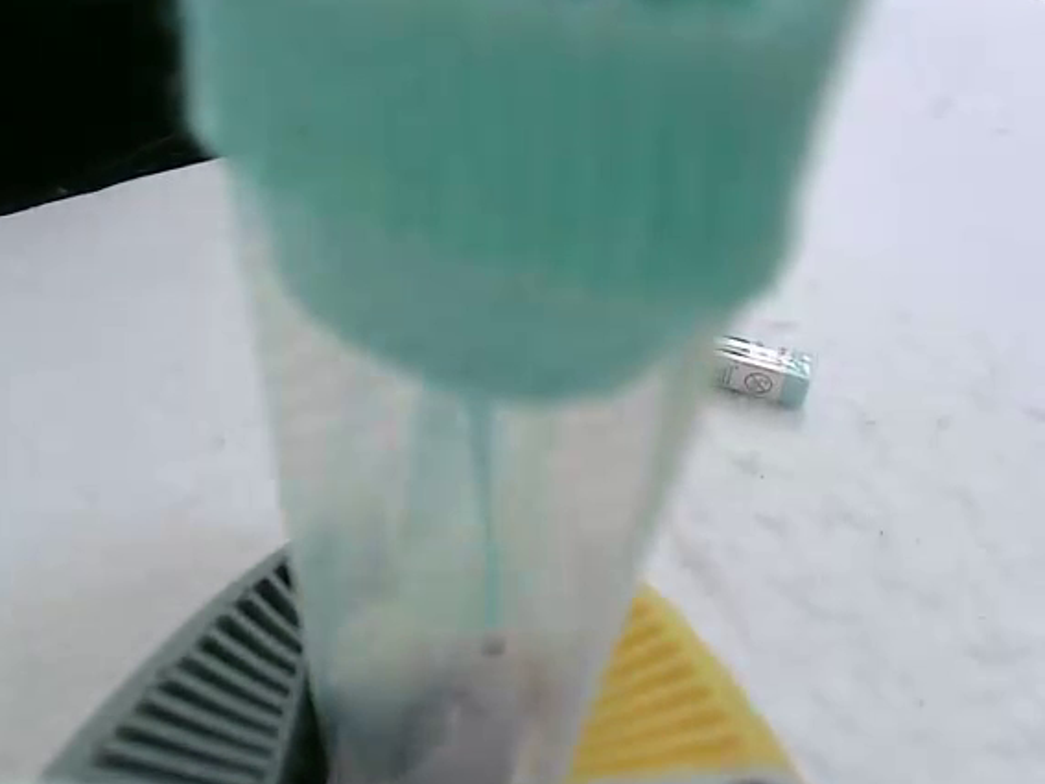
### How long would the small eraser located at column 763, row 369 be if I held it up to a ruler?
33 mm.

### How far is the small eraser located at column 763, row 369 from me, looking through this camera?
306 mm.

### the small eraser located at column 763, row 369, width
20 mm.

